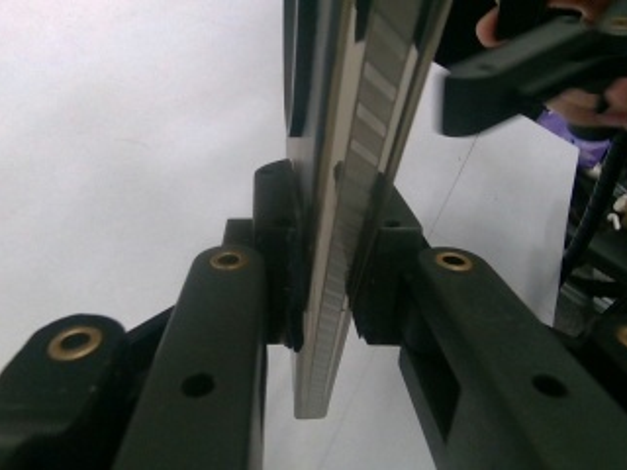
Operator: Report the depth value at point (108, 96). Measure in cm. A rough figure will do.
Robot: About 29 cm
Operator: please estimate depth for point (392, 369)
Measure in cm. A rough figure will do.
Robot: About 25 cm
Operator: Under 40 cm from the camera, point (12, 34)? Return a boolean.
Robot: True
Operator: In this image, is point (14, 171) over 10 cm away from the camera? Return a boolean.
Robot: True
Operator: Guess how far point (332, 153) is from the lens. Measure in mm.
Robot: About 66 mm
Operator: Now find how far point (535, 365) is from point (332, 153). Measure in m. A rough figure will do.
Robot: About 0.04 m
